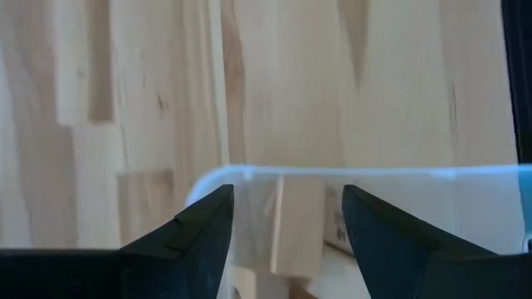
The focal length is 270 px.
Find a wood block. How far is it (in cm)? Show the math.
Position in the image: (300, 207)
Endpoints: (294, 276), (303, 176)
Span in pixels = √((303 - 294)² + (276 - 176)²) = 100 px
Physical span ≈ 6.0 cm
Distance = focal length · physical span / span in pixels = 270 · 6.0 / 100 = 16.2 cm
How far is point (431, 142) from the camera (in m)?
0.213
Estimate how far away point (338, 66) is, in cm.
21.4
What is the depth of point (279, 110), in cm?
21.2
